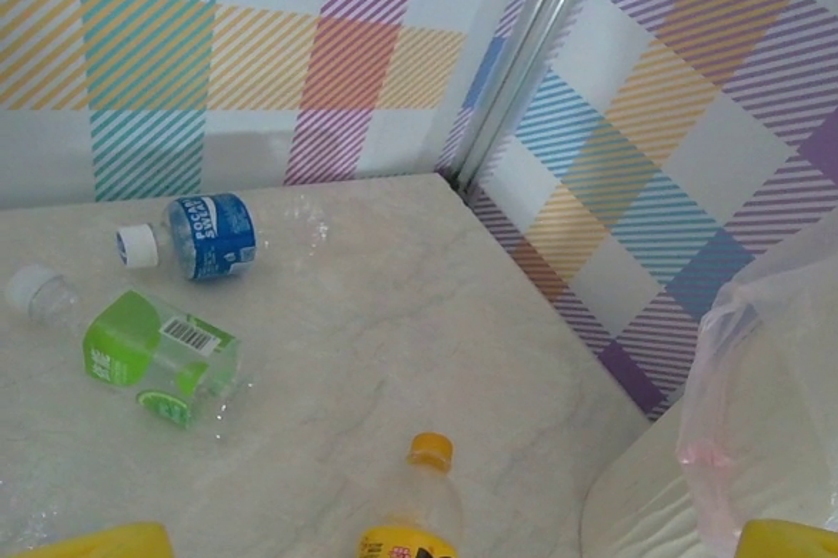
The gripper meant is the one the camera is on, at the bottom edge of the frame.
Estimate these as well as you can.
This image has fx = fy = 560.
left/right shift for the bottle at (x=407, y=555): 24 mm left
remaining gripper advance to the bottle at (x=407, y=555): 163 mm
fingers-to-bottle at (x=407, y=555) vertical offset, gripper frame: 177 mm down
